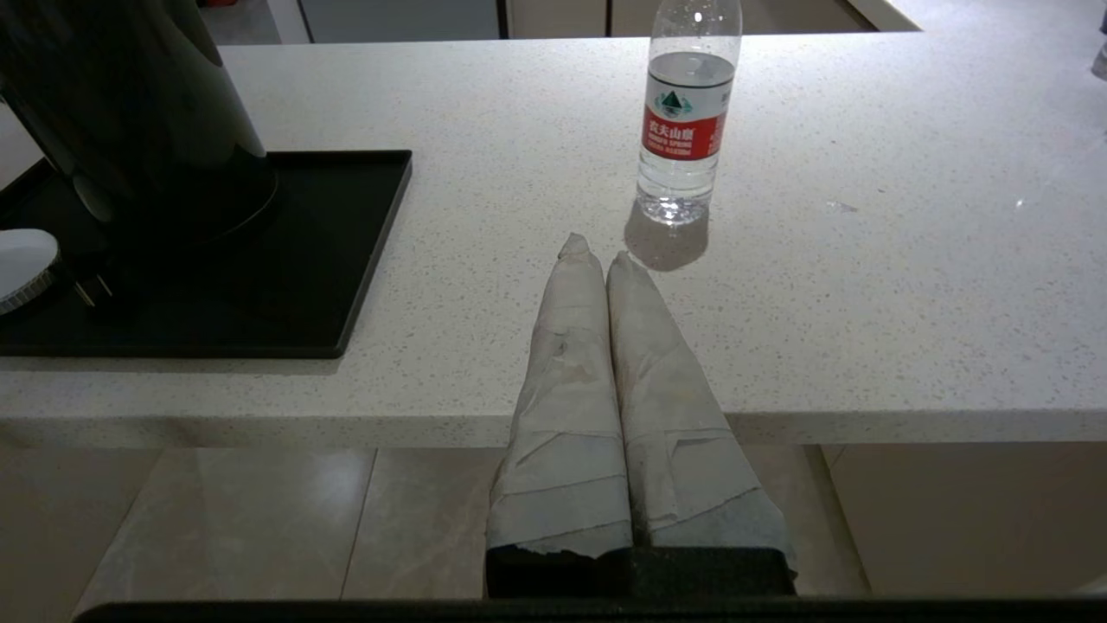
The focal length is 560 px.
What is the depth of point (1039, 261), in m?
0.43
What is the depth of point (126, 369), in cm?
36.3
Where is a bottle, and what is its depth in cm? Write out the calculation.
Position in the image: (686, 184)
Endpoints: (645, 106), (725, 114)
Apparent size = sqrt((725 - 645)^2 + (114 - 106)^2) = 80 px
Actual size ≈ 5.7 cm
Distance from the camera = focal length * actual size / apparent size = 560 * 5.7 / 80 = 39.9 cm
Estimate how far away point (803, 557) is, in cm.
105.9
